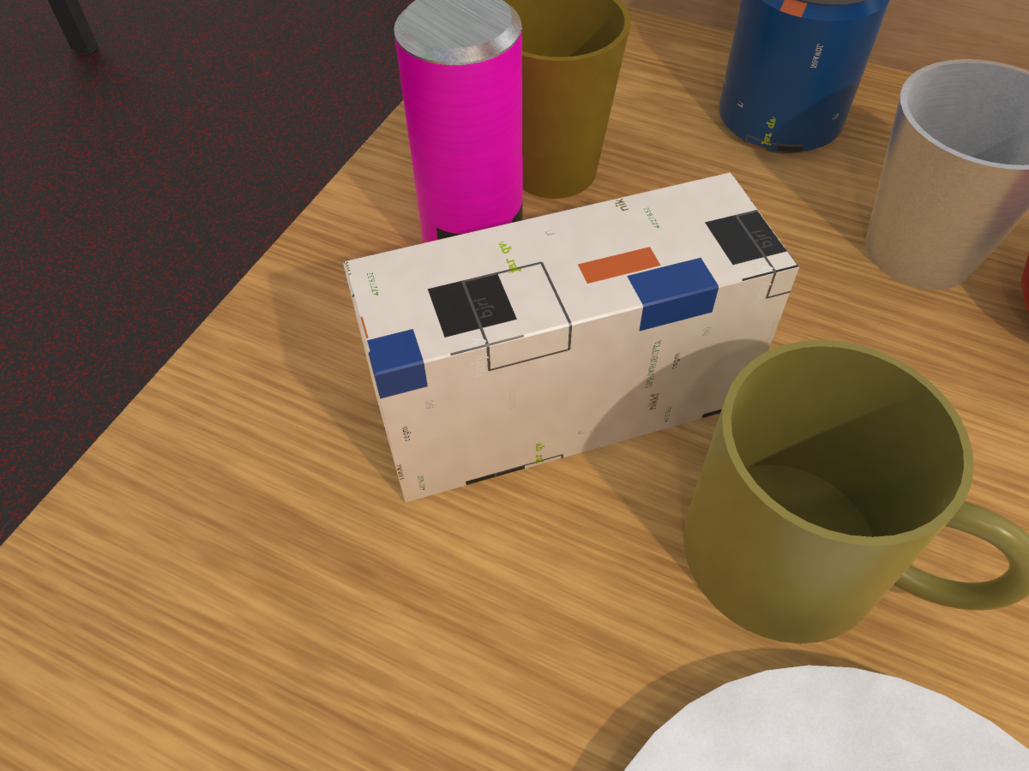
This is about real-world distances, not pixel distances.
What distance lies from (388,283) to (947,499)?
8.20 inches

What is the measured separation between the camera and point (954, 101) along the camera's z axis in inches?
16.43

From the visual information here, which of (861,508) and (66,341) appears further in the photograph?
(66,341)

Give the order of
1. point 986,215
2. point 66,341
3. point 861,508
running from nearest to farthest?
point 861,508 → point 986,215 → point 66,341

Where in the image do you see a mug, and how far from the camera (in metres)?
(840,475), 0.356 metres

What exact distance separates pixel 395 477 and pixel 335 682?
0.091m

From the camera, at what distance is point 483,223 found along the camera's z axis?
0.406m

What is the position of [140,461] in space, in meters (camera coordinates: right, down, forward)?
(-0.168, 0.034, 0.380)

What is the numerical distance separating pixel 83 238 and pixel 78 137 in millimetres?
345

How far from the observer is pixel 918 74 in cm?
39.8

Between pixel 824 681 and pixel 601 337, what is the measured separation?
14.6 cm

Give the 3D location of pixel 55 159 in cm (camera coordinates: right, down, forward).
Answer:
(-101.6, -50.0, 186.7)

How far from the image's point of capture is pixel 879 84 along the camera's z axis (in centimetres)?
54.0

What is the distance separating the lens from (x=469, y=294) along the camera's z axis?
31.2 cm

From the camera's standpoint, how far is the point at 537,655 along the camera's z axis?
32.6 centimetres

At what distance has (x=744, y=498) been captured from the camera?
10.84 inches

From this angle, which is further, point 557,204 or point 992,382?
point 557,204

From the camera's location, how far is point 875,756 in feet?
0.963
